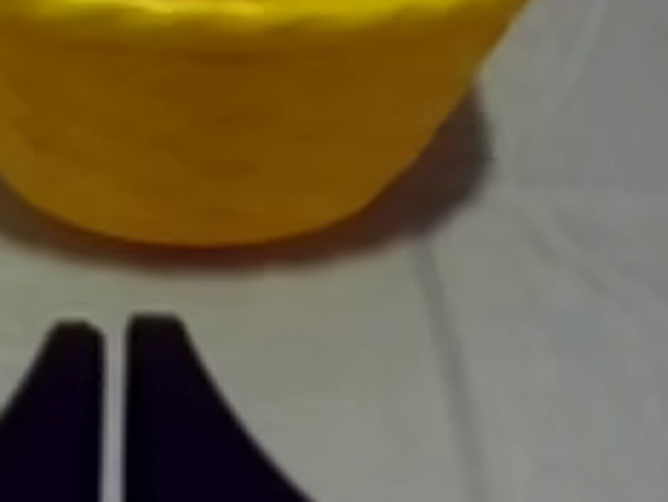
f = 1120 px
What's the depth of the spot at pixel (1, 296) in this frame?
306mm

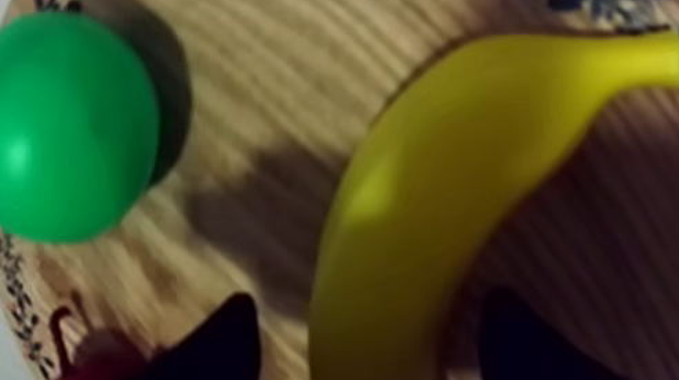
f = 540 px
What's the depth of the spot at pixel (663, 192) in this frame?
104mm

